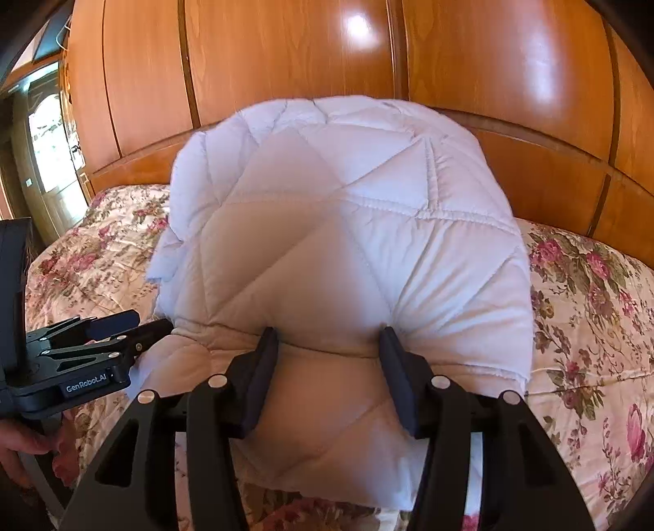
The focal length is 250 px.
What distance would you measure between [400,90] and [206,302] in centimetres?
34.2

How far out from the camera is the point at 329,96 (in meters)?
0.302

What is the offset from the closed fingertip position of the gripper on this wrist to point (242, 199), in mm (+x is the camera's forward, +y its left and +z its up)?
(5, 48, 79)

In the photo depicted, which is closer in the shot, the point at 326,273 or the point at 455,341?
the point at 455,341

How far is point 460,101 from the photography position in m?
0.241

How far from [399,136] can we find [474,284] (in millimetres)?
115

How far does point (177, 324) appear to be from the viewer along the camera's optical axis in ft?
0.423

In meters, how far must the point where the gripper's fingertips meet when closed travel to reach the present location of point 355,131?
0.138

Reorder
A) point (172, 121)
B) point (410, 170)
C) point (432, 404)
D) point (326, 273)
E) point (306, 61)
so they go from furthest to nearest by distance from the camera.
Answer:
point (172, 121), point (306, 61), point (410, 170), point (326, 273), point (432, 404)

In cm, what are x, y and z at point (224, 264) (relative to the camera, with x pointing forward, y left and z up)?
(12.3, 5.1, 0.5)

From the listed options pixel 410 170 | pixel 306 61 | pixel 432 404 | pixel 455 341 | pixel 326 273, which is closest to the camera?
pixel 432 404

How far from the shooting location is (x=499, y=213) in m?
0.116

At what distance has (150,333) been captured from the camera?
146mm

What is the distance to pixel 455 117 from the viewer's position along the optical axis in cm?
25.8

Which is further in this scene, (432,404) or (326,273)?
(326,273)

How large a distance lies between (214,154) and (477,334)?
0.677ft

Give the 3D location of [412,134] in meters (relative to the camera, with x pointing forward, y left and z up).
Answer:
(0.154, -0.063, 0.100)

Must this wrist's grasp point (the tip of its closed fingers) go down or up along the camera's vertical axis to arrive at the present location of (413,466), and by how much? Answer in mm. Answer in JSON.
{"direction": "down", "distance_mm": 24}

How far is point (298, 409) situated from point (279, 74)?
1.381ft

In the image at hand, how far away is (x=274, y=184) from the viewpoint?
135 mm

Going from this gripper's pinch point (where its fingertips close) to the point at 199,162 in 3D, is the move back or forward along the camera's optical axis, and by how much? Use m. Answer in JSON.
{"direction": "forward", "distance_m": 0.044}

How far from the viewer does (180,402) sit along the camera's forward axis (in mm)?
66

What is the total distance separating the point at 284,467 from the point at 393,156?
0.166 meters

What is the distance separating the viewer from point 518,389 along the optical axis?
70 mm

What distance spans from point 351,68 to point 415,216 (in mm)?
297

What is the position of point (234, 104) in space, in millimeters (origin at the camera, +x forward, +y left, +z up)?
(348, 156, 295)
